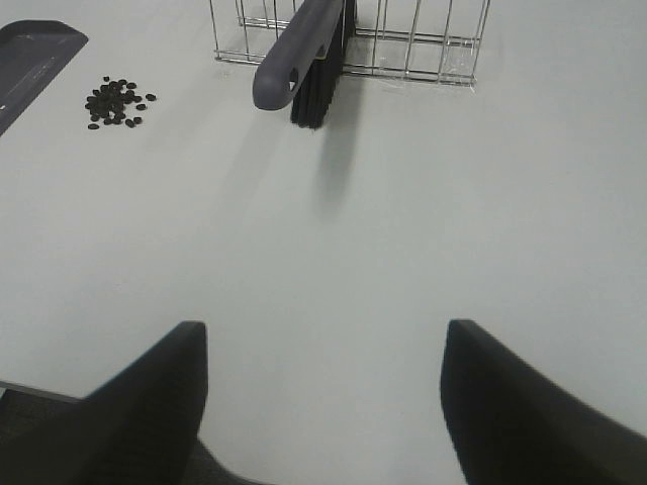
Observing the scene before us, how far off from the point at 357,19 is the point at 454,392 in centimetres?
61.2

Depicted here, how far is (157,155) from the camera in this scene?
1.637 ft

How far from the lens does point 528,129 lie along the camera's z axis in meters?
0.515

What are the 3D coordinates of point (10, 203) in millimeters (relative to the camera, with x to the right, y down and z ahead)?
(-282, -19, 460)

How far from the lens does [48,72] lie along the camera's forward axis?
0.586 m

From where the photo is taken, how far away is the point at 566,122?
52.0 cm

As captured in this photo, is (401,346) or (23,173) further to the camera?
(23,173)

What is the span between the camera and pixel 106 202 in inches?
18.10

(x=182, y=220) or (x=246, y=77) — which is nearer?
(x=182, y=220)

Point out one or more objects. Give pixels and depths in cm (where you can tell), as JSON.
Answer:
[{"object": "purple dustpan", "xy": [30, 61], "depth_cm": 60.1}, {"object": "purple brush", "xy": [303, 51], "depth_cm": 38.3}, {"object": "wire rack", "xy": [426, 40]}]

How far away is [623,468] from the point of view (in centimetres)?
6.3

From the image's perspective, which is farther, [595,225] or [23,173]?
[23,173]

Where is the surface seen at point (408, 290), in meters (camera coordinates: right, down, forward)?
(0.067, 0.051, 0.397)

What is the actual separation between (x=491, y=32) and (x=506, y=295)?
382 mm

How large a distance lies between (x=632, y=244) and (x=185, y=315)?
36.6cm

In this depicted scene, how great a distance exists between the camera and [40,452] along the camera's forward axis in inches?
2.62

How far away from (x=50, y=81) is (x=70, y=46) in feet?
0.222

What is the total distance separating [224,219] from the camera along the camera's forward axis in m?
0.445
